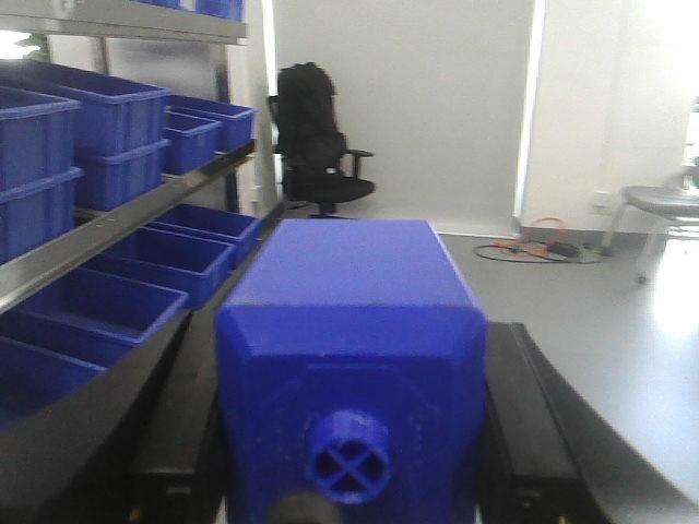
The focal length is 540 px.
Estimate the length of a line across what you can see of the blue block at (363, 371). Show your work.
True size ≈ 4.1 cm
Edge pixels: (217, 371), (484, 371)
Size in pixels = 484 - 217 = 267 px
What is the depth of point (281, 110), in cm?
411.9
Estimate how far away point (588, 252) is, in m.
3.93
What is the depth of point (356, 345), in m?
0.08
